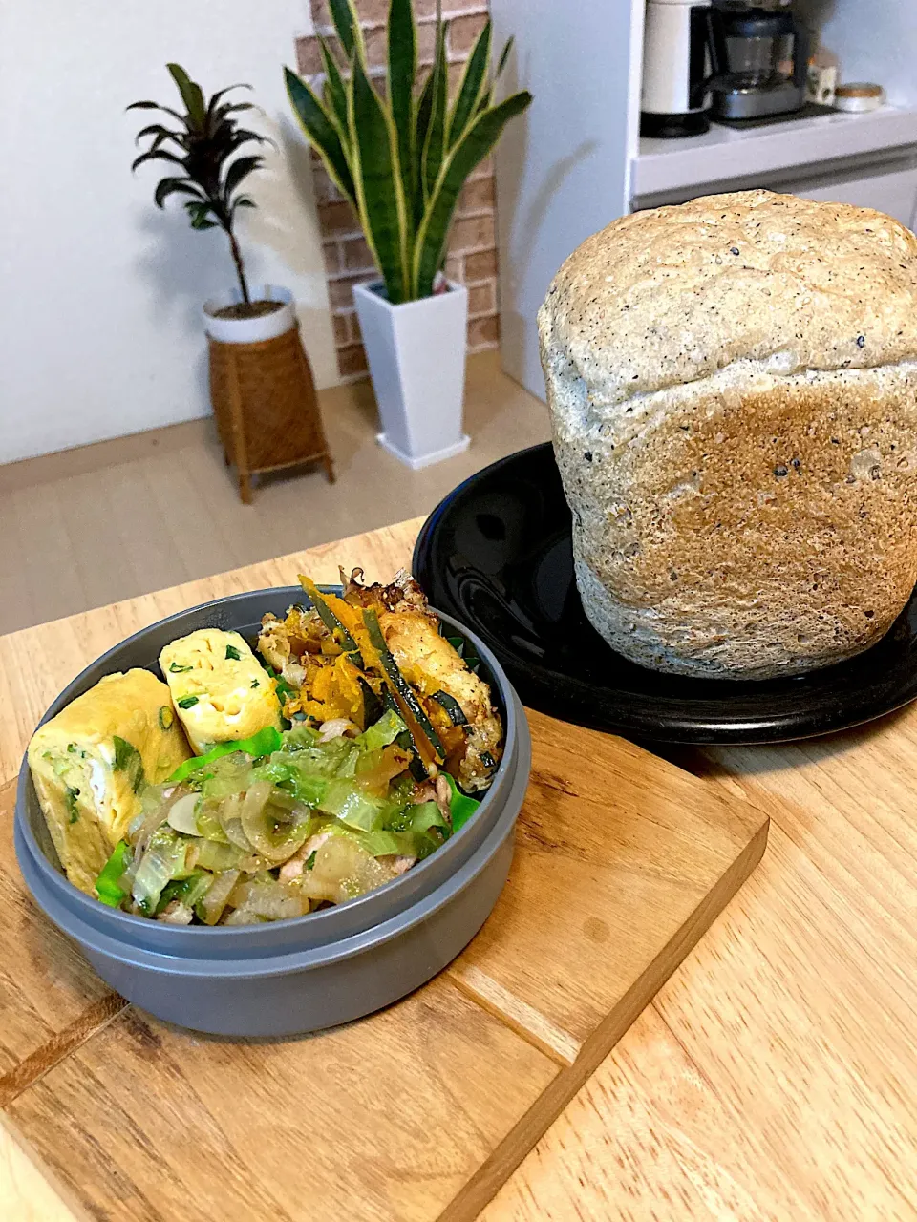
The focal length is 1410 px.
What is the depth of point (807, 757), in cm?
50.1
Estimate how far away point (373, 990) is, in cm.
39.5
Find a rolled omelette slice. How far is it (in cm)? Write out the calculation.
Location: (101, 765)
Edges: (62, 865), (143, 672)
Apparent size = sqrt((143 - 62)^2 + (865 - 672)^2) = 209 px
Physical size: about 6.1 cm
Depth = focal length * physical size / apparent size = 1410 * 6.1 / 209 = 41.2 cm
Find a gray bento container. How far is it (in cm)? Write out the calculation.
Location: (297, 948)
Edges: (44, 908), (506, 872)
Apparent size = sqrt((506 - 44)^2 + (908 - 872)^2) = 463 px
Physical size: about 12.7 cm
Depth = focal length * physical size / apparent size = 1410 * 12.7 / 463 = 38.7 cm
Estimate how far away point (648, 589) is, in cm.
49.3
